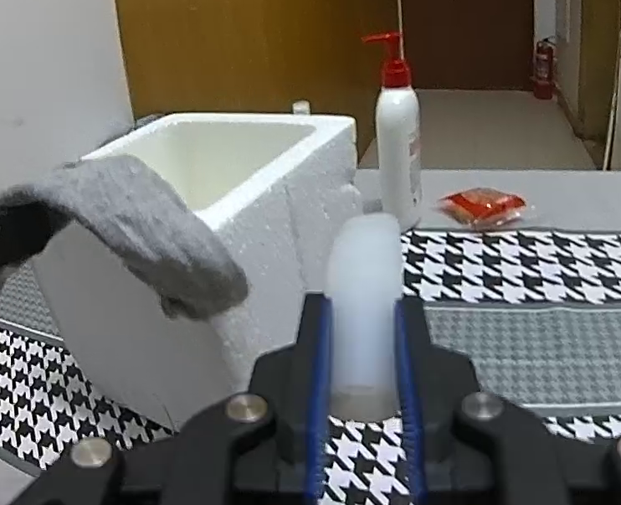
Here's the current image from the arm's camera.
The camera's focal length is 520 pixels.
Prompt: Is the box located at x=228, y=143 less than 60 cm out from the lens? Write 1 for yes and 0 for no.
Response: 1

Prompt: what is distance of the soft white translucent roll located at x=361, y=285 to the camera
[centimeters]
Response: Somewhere near 13.7 cm.

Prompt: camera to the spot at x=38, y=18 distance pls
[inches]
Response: Close to 49.3 in.

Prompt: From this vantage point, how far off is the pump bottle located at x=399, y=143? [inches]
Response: 18.6 in from the camera.

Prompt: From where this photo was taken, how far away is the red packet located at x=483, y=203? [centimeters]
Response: 50.9 cm or so.

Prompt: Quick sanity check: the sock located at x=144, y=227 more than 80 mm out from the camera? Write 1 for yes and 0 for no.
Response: 1

